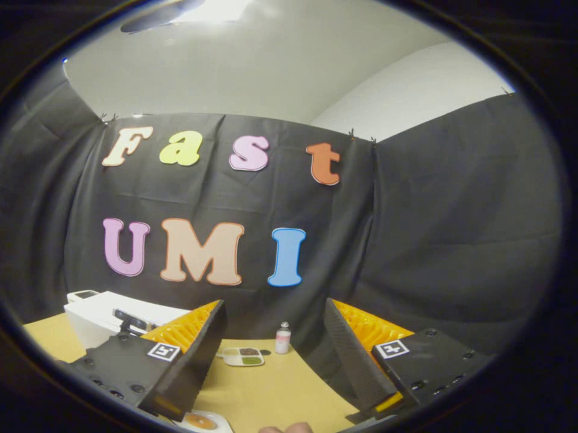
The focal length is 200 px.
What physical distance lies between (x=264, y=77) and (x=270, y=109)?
591mm

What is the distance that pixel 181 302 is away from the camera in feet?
2.191

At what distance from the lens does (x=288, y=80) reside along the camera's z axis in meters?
1.637

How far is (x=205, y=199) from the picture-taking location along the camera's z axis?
2.613ft

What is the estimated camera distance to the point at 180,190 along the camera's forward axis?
0.768m

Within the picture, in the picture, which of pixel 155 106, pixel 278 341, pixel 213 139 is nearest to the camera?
pixel 278 341

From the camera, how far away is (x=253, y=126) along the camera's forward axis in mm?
972

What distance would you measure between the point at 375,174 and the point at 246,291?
1.010 m

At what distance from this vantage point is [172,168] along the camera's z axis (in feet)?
2.529

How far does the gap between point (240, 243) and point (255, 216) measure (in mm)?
150

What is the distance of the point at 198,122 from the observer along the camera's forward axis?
0.861 meters

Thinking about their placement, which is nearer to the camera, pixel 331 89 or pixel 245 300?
pixel 245 300

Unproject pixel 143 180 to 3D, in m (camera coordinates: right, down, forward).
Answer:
(-0.682, -0.199, 0.707)

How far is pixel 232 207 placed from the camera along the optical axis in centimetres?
82.6

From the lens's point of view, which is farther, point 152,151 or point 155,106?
point 155,106

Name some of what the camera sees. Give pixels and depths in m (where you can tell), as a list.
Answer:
- microwave (99, 319)
- tray (244, 356): 0.557 m
- plate (203, 423)

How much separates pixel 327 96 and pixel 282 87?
1.859ft

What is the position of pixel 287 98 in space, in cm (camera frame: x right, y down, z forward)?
(1.2, -164.3, 196.1)
